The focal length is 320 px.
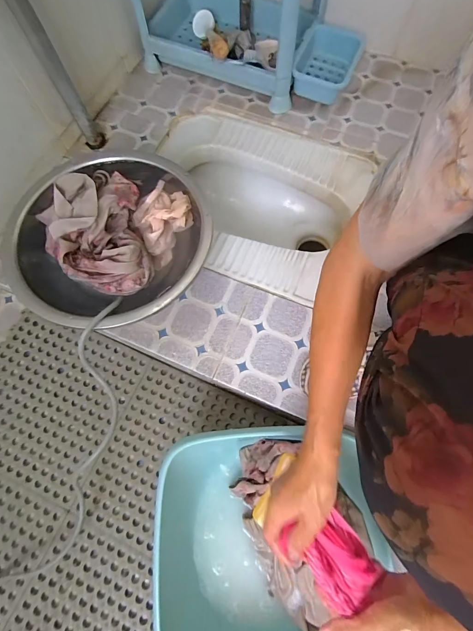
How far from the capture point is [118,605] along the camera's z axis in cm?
53.8

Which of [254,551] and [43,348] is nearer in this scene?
[254,551]

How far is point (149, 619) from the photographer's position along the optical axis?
528 millimetres

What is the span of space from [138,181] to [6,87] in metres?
0.298

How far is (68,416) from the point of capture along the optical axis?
2.064 feet

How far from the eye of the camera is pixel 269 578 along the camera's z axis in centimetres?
51.4

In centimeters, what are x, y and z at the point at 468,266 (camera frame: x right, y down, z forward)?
(16.6, -3.5, 22.3)

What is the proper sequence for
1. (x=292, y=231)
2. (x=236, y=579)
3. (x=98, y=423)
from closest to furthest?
(x=236, y=579)
(x=98, y=423)
(x=292, y=231)

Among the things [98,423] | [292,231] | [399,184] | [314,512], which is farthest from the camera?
[292,231]

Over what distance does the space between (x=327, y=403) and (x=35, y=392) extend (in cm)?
57.4

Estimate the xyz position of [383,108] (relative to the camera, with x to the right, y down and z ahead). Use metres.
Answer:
(0.334, -0.470, 0.702)

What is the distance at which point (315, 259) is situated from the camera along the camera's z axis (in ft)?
1.999

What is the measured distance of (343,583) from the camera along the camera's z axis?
0.343 meters

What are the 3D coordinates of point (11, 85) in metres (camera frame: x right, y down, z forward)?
(-0.413, -0.425, 0.593)

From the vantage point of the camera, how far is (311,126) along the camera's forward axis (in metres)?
0.703

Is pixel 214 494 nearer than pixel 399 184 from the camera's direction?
No

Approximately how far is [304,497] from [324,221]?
23.57 inches

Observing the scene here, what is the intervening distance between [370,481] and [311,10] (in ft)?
3.238

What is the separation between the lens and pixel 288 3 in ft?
1.797

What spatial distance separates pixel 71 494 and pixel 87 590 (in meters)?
0.147

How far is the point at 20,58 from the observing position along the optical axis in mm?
569

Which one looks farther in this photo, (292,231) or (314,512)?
(292,231)

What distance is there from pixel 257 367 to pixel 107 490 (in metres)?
0.349
